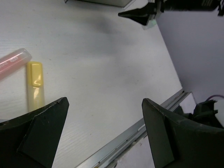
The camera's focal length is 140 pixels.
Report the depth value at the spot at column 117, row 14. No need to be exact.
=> Somewhere near 18 in.
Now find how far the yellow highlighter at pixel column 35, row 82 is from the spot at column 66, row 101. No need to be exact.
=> That's roughly 4 in.
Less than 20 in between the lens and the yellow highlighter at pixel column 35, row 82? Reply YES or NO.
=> YES
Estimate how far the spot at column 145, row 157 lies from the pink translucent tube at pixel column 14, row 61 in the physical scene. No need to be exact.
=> About 14 in.
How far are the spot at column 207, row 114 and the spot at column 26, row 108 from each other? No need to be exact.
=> Looks like 18 in.
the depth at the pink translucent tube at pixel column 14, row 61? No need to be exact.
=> Maybe 8 in.
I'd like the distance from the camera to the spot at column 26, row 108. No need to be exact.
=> I'd estimate 8 in.
